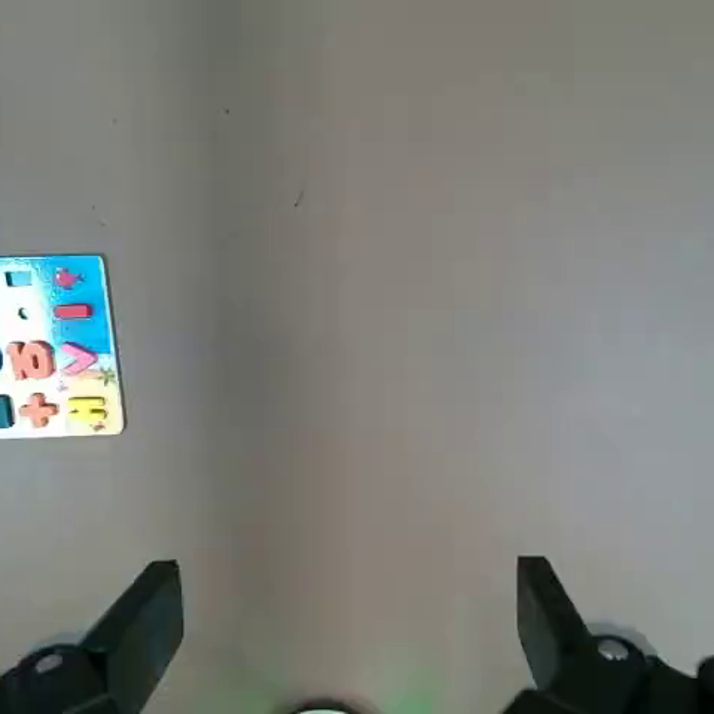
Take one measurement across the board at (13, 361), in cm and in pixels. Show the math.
Real span ≈ 17.9 cm
Opposite edges: (11, 258), (16, 438)
Span in pixels = √((16 − 11)² + (438 − 258)²) = 180 px
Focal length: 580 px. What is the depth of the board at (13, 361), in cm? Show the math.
Distance = focal length × real span / span in pixels = 580 × 17.9 / 180 = 57.7 cm
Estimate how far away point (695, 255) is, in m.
0.550
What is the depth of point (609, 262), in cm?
55.1
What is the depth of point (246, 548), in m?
0.607
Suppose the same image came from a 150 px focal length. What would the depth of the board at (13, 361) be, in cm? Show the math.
Distance = focal length × real span / span in pixels = 150 × 17.9 / 180 = 14.9 cm
